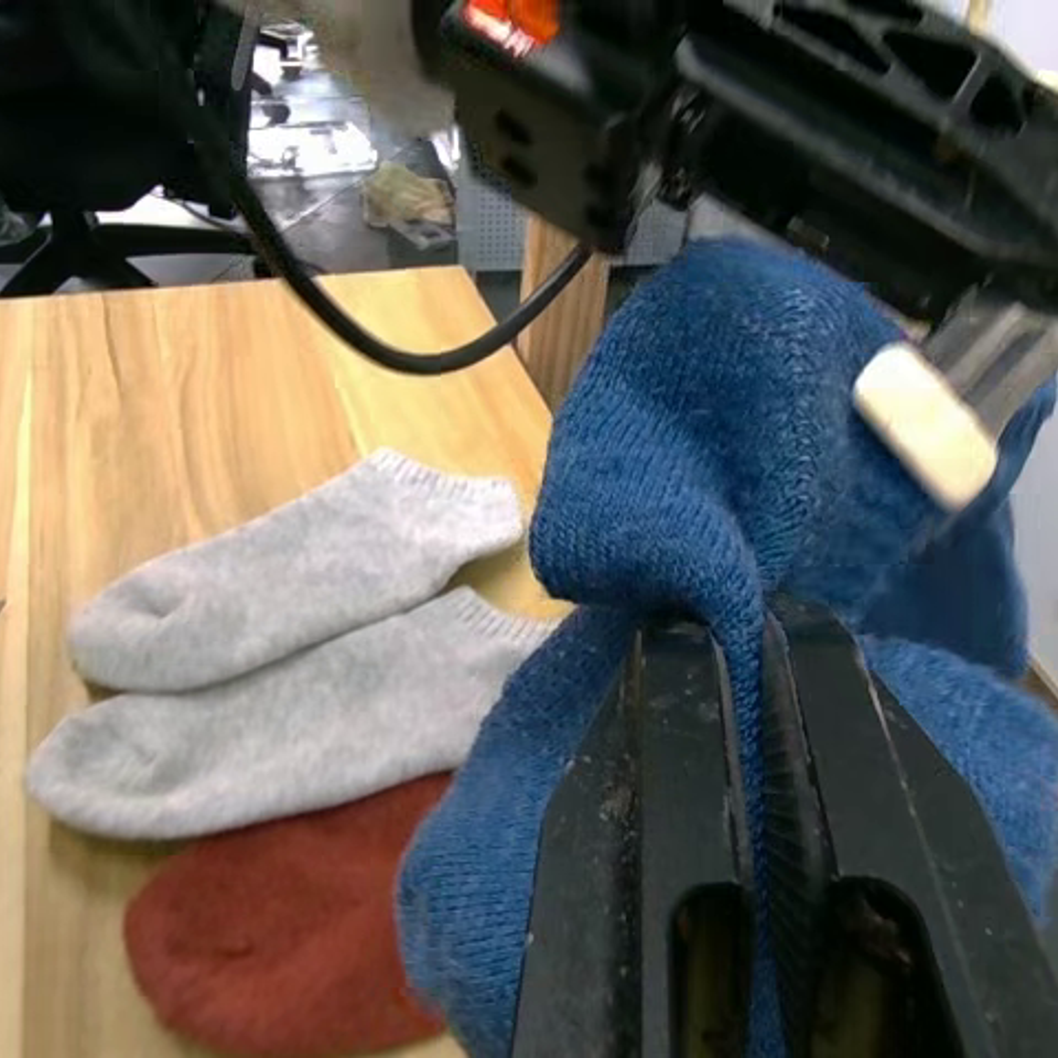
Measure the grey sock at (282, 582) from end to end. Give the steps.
Actual span ≈ 18.2 cm
Edges: (87, 677), (500, 478)
Span in the image = √((500 - 87)² + (677 - 478)²) = 458 px
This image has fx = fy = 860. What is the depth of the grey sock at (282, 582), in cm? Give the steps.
Depth = focal length × actual span / span in the image = 860 × 18.2 / 458 = 34.2 cm
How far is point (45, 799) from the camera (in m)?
0.26
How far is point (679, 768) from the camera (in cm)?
6.7
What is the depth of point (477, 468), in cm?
42.1
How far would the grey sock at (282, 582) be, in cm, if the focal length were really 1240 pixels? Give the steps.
Depth = focal length × actual span / span in the image = 1240 × 18.2 / 458 = 49.3 cm
